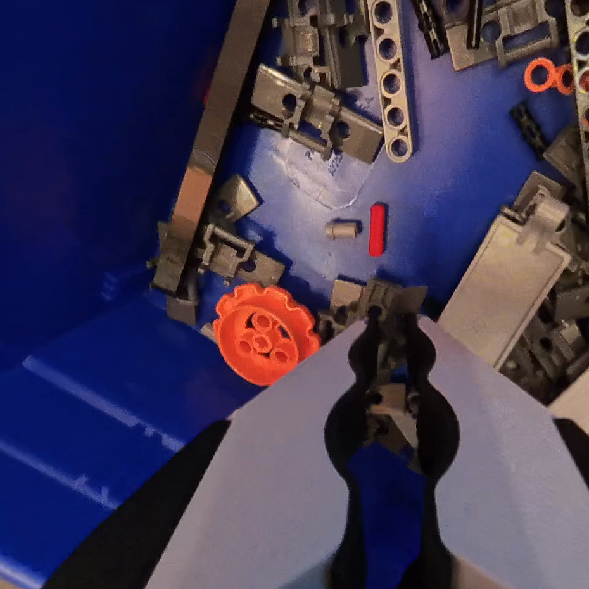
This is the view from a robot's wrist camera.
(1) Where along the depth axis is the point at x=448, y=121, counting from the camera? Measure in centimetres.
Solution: Looks like 15.0 cm.
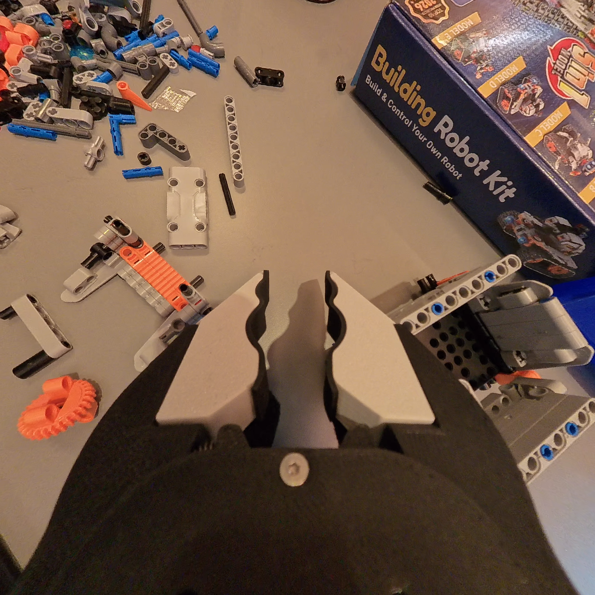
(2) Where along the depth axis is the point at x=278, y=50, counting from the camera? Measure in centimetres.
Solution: Looks like 21.3 cm.
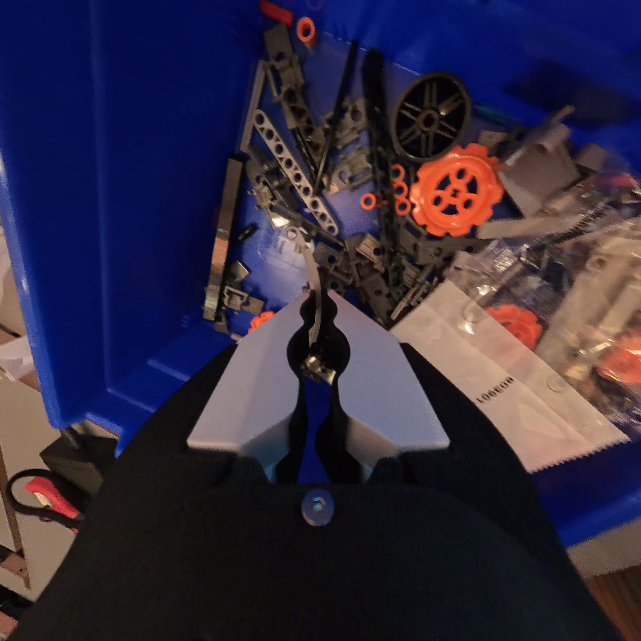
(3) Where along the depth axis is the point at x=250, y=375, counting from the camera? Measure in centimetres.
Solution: Looks like 8.2 cm.
